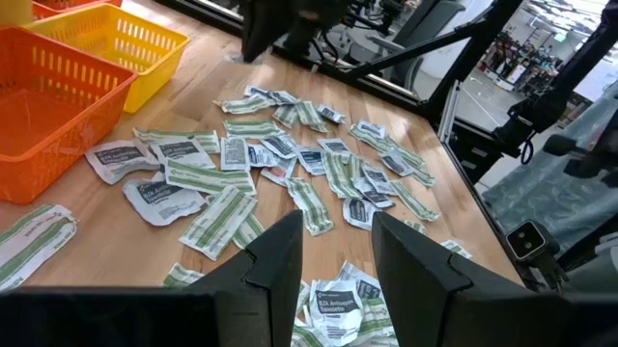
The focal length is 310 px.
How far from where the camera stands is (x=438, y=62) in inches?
134.20

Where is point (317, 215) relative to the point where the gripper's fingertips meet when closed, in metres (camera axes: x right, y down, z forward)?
(-0.003, 0.024, 0.234)

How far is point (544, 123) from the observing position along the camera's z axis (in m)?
0.781

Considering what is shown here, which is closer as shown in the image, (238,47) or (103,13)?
(103,13)

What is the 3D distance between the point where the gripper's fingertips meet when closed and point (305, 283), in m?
0.177

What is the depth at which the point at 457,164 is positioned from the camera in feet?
2.089

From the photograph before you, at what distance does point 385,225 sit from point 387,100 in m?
0.738

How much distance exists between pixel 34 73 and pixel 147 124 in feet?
0.352

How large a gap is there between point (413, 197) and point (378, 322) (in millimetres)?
237

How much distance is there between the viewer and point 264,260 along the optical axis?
2.75 inches

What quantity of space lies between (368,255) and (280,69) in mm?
460

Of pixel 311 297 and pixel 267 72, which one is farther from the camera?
pixel 267 72

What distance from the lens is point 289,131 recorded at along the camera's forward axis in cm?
46.5

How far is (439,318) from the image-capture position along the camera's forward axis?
0.063m

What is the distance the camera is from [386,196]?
1.418ft

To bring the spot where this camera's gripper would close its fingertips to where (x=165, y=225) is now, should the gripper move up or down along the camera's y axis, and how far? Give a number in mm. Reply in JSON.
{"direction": "down", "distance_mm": 22}

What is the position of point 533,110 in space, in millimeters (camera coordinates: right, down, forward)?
(553, -164, 770)

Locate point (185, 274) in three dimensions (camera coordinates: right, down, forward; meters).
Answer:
(-0.094, 0.074, 0.234)

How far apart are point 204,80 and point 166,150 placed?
0.654ft

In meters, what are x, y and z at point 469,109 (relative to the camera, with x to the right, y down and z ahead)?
(2.077, -0.875, 4.069)

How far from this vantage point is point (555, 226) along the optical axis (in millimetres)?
2212

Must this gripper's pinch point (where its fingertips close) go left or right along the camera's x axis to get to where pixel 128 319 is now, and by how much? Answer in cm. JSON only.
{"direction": "left", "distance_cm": 3.1}

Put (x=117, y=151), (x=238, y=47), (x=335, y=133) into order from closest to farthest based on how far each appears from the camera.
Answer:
(x=117, y=151)
(x=335, y=133)
(x=238, y=47)

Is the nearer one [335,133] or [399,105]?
[335,133]

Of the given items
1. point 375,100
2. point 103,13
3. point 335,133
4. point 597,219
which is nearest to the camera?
point 103,13

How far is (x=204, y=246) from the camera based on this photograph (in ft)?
0.851

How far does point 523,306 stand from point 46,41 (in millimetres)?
395
